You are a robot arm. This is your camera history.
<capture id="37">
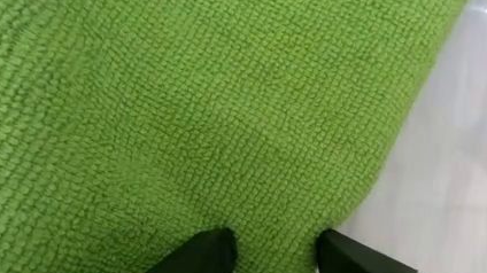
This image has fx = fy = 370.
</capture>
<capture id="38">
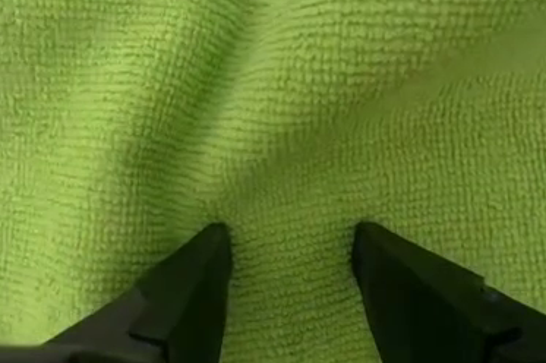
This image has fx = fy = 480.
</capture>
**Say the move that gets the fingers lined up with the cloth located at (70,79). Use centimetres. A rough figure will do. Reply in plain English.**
Jog 5 centimetres to the left and 4 centimetres up.

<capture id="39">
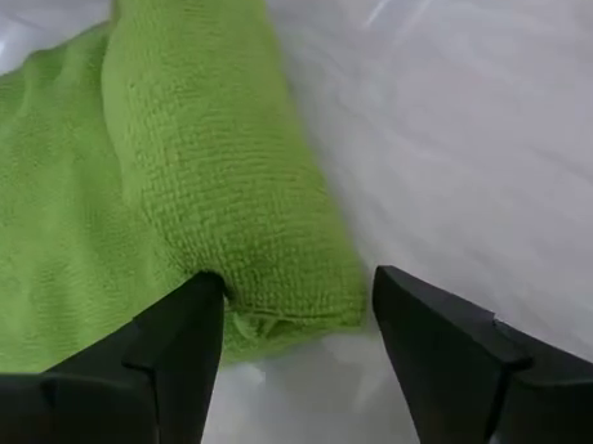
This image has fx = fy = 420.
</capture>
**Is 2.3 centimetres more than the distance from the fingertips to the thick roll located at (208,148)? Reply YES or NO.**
NO

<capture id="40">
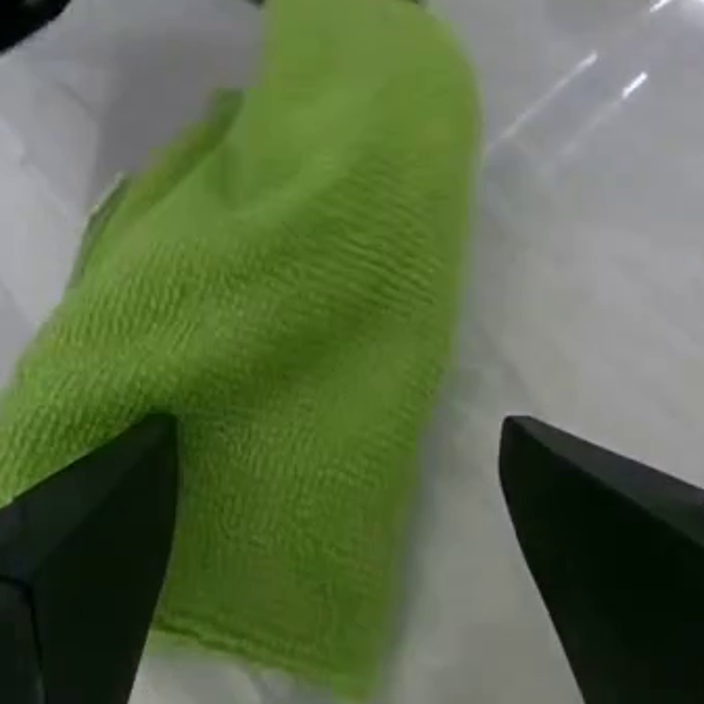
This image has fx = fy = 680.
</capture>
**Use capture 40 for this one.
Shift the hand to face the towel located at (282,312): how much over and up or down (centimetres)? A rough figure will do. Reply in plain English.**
1 centimetre to the left and 2 centimetres up, roughly.

